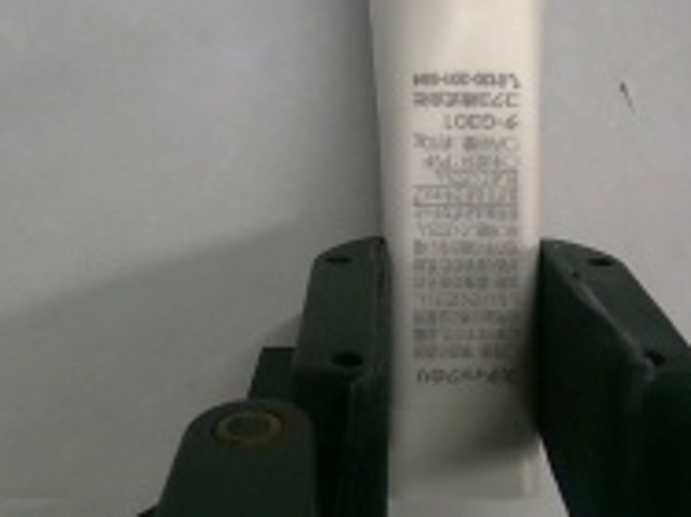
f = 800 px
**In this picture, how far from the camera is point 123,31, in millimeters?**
Roughly 108 millimeters.

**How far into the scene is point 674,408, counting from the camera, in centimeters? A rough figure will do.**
It's roughly 7 centimeters from the lens.

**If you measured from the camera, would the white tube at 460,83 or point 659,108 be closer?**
That would be the white tube at 460,83.

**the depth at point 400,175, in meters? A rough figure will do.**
0.10 meters from the camera.

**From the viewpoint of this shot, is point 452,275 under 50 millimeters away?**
No

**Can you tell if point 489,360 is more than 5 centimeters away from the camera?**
Yes

